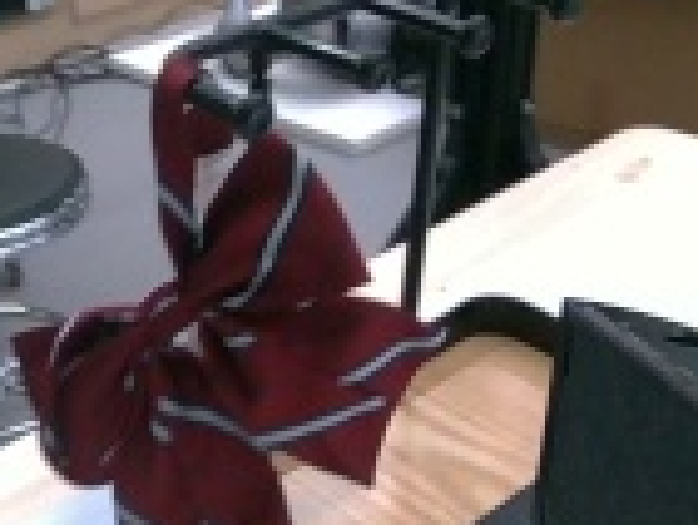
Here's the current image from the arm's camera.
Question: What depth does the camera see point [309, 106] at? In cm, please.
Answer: 251.2 cm

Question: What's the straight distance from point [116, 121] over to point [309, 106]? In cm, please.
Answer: 45.5 cm

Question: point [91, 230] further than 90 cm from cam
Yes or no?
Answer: yes

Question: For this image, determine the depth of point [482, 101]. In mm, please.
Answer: 1617 mm

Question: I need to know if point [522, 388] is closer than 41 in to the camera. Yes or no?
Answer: yes

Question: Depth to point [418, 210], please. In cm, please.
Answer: 46.6 cm

